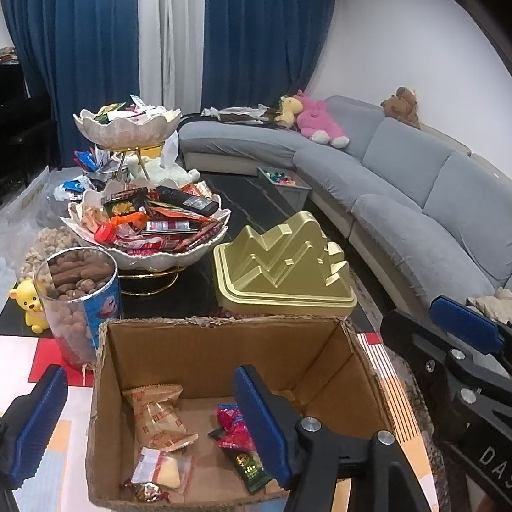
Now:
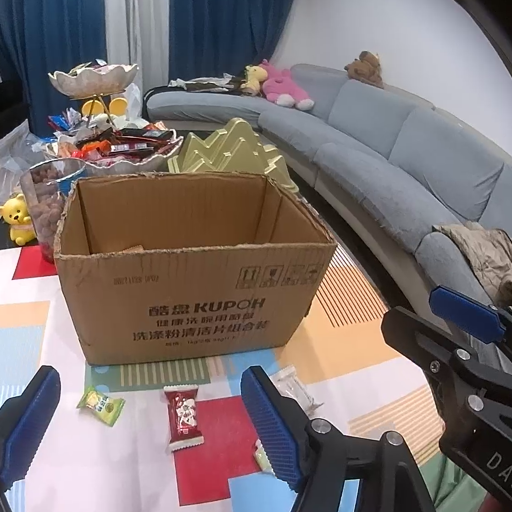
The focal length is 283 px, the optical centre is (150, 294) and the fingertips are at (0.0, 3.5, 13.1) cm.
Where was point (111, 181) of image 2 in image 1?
[151, 326]
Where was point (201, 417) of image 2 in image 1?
out of view
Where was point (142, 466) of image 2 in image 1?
out of view
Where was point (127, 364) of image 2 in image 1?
[154, 509]
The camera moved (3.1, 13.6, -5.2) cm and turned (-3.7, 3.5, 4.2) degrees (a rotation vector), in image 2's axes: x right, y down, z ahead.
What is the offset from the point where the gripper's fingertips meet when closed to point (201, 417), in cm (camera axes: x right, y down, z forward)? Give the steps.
Same point in image 1: out of view, so can't triangulate
Depth by eye ~ 25.8 cm
Right of the camera ~ 5.1 cm
Down from the camera ~ 12.1 cm
Offset = (right, down, depth) - fingertips = (5.1, 12.1, 25.8) - (0.0, 3.5, 13.1) = (5.1, 8.6, 12.7) cm
Would closing now pinch that exact spot? no
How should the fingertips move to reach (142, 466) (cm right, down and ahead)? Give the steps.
Same point in image 1: out of view, so can't triangulate
Depth by eye ~ 22.6 cm
Right of the camera ~ -0.7 cm
Down from the camera ~ 15.8 cm
Offset = (right, down, depth) - fingertips = (-0.7, 15.8, 22.6) - (0.0, 3.5, 13.1) = (-0.7, 12.3, 9.5) cm
Would closing now pinch that exact spot? no
